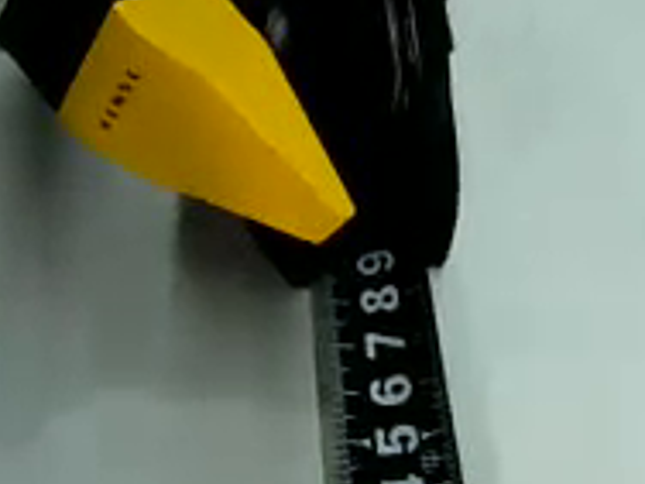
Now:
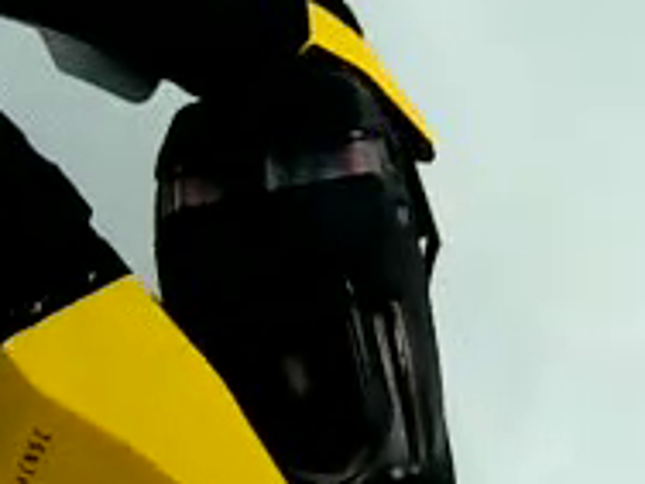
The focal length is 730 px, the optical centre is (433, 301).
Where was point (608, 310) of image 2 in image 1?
[635, 66]
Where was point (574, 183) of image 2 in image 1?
out of view
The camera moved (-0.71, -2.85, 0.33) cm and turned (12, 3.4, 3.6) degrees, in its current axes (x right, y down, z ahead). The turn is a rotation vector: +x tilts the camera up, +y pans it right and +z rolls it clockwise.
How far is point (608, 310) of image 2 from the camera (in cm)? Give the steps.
In image 1: (635, 66)
Lens distortion: too large to triangulate
Estimated depth ≈ 19.2 cm
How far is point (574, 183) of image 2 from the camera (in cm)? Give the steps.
In image 1: out of view, so can't triangulate
Estimated depth ≈ 22.1 cm
